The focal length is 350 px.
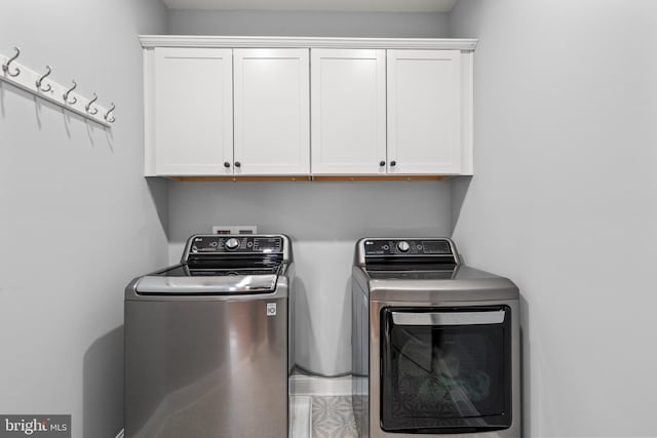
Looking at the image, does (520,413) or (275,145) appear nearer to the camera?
(520,413)

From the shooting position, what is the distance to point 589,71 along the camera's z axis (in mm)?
1120

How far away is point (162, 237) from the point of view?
7.09 ft

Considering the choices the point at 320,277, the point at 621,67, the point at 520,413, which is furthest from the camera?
the point at 320,277

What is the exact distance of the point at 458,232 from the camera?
2.20 m

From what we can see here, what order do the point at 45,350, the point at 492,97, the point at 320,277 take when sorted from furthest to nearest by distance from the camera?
the point at 320,277
the point at 492,97
the point at 45,350

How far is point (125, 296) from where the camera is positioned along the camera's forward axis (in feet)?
4.66

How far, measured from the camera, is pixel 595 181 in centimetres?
110

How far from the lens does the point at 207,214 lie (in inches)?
89.2

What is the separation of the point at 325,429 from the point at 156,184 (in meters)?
1.72

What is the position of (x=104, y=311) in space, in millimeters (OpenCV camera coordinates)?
(-996, 410, 1541)

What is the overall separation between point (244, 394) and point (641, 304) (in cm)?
138

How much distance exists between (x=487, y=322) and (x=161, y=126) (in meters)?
1.91

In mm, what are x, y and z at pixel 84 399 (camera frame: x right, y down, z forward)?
(-998, 740, 1421)

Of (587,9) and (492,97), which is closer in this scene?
(587,9)

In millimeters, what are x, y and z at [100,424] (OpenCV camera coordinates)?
(-1007, 905, 1530)

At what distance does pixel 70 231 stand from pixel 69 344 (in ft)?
1.41

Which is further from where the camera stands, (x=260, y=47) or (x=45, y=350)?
(x=260, y=47)

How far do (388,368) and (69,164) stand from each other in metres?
1.50

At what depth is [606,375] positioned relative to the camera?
1.07 metres

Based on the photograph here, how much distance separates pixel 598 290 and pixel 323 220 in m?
1.50

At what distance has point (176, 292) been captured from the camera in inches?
55.7

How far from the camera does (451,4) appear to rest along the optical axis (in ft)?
7.19
